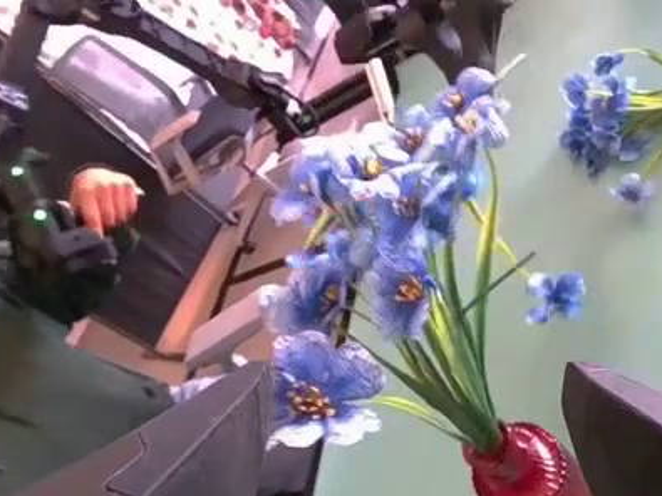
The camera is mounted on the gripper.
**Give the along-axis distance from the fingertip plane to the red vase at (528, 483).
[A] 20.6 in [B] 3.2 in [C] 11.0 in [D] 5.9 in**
[D]

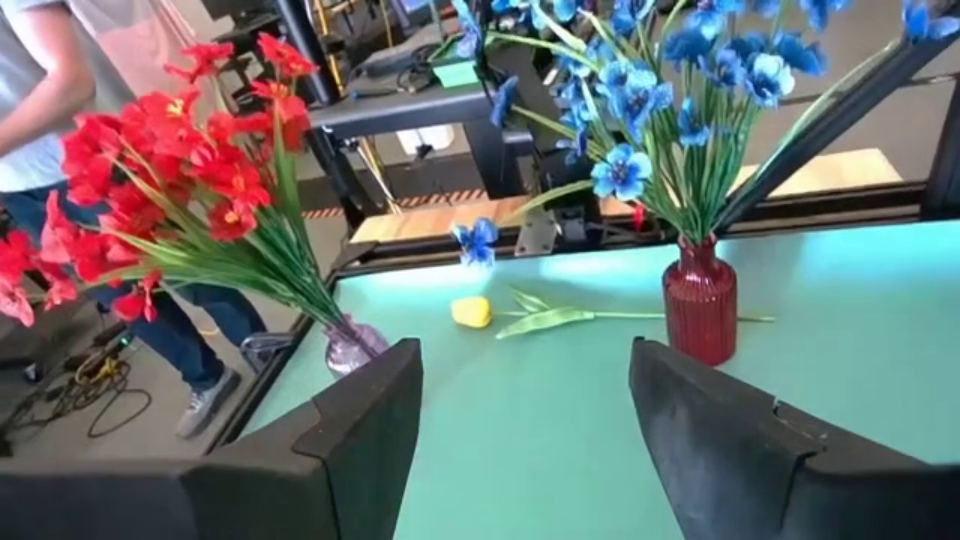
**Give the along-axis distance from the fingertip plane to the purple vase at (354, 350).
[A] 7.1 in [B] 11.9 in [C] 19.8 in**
[B]

